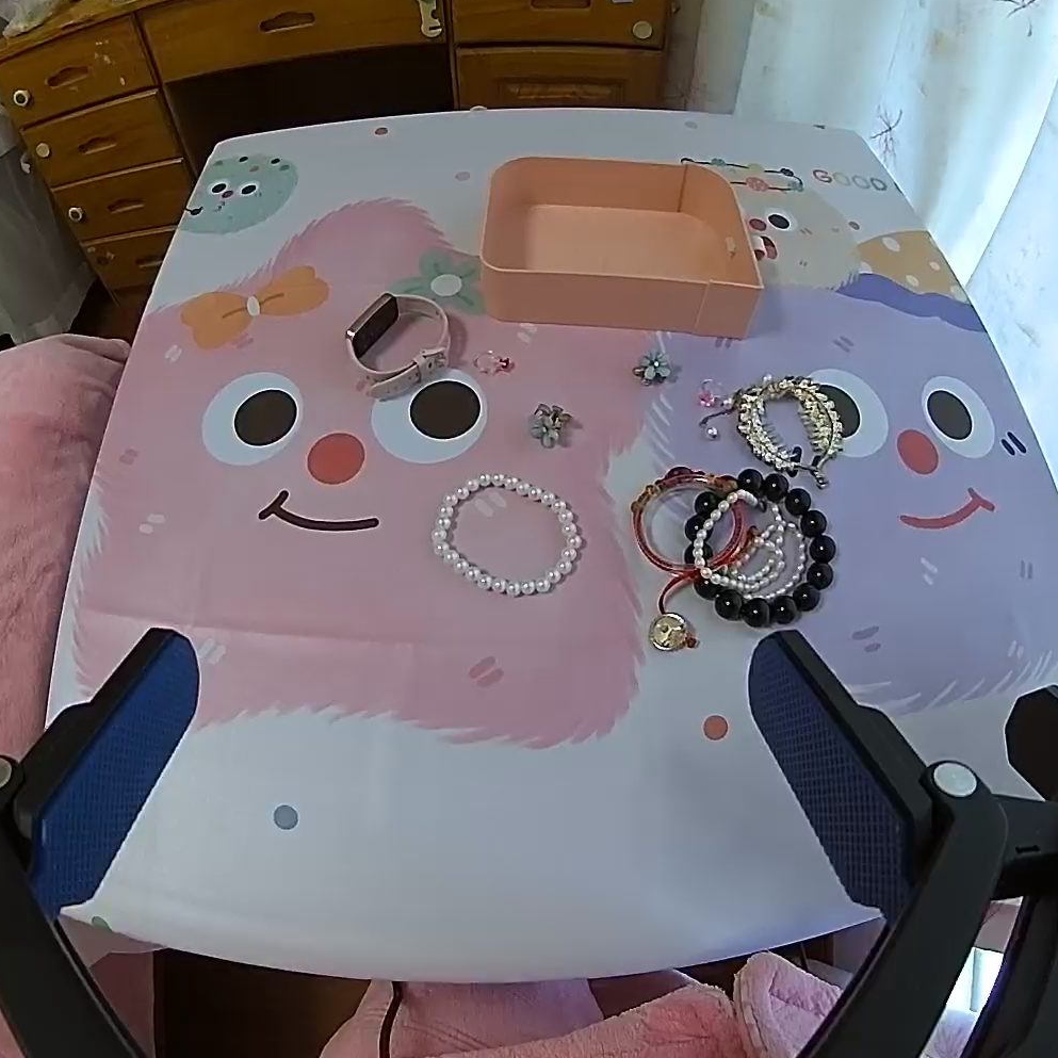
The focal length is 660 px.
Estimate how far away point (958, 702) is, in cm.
27.2
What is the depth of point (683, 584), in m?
0.326
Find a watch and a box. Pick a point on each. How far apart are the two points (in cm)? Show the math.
Watch: at (377, 322), depth: about 41.0 cm
Box: at (632, 245), depth: about 45.4 cm
Gap in the image plane: about 19.0 cm
Depth gap = 45.4 - 41.0 = 4.4 cm
Straight-line distance = sqrt(gap in the image plane^2 + depth gap^2) = sqrt(19.0^2 + 4.4^2) = 19.5 cm
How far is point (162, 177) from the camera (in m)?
1.070
